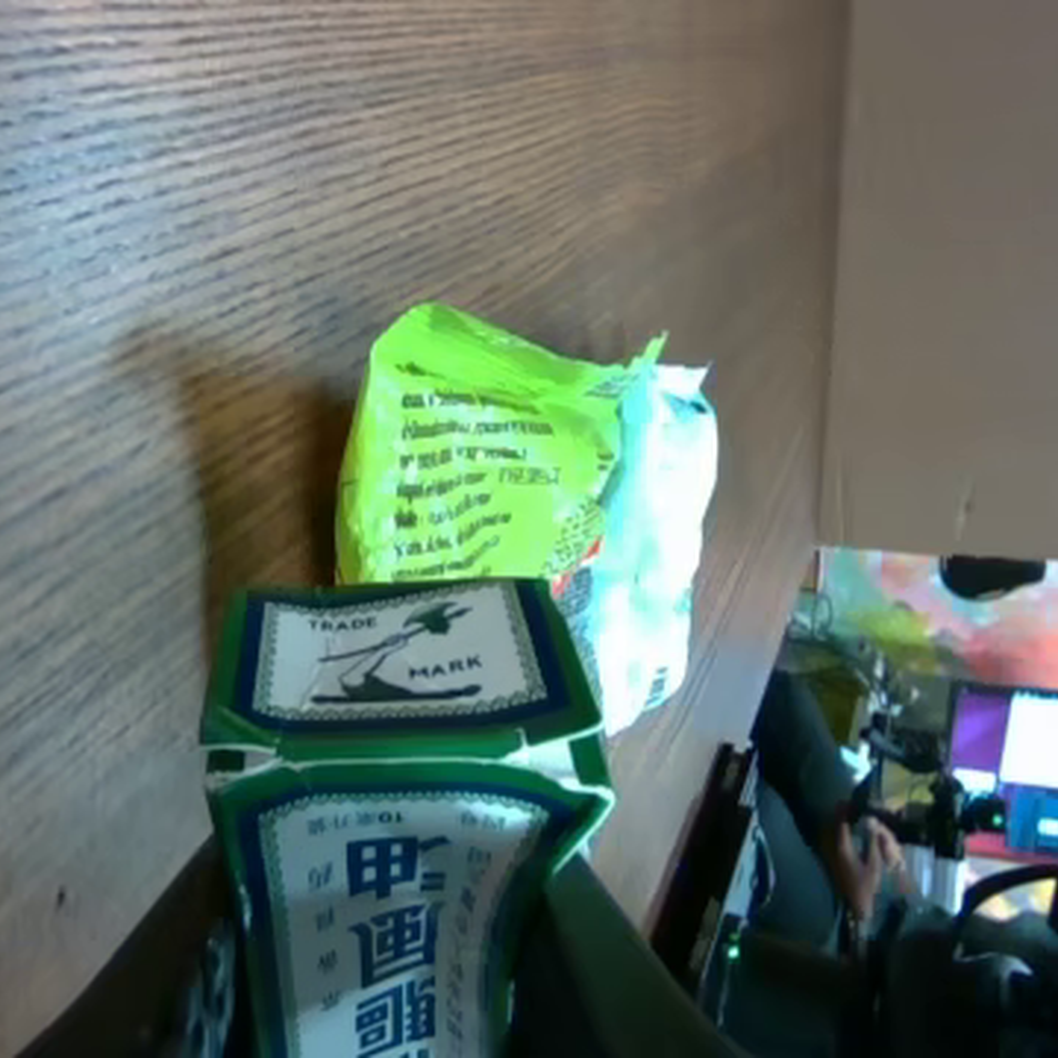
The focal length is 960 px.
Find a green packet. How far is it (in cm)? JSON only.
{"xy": [398, 733], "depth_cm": 7.2}
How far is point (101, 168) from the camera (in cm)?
12.6
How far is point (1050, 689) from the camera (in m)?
1.899
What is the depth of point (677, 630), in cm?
30.4
